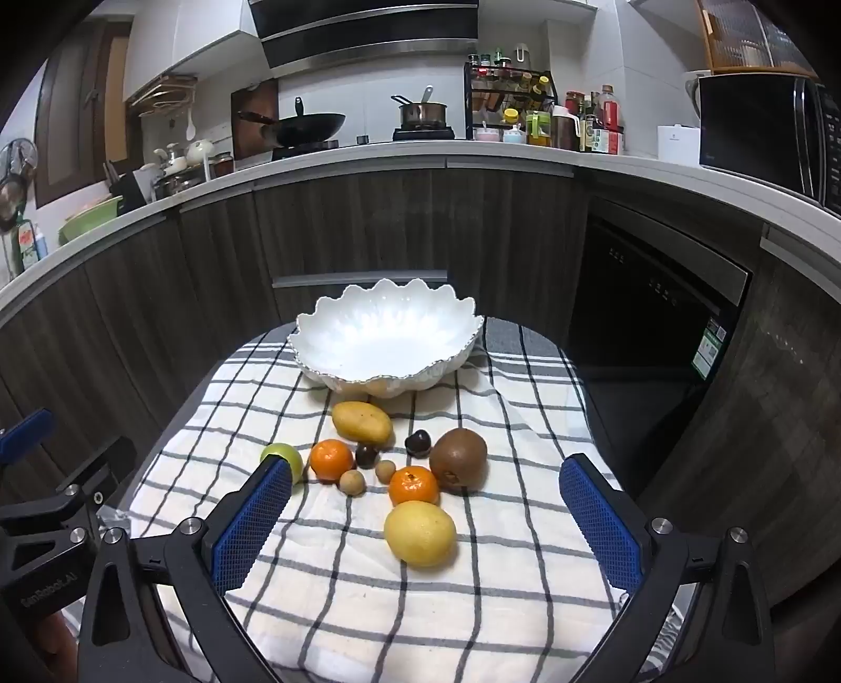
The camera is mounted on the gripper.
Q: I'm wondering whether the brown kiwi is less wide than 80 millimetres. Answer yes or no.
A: Yes.
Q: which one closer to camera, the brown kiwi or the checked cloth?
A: The checked cloth.
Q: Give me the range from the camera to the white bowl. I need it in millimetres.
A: 536 millimetres.
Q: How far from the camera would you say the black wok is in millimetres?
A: 830 millimetres.
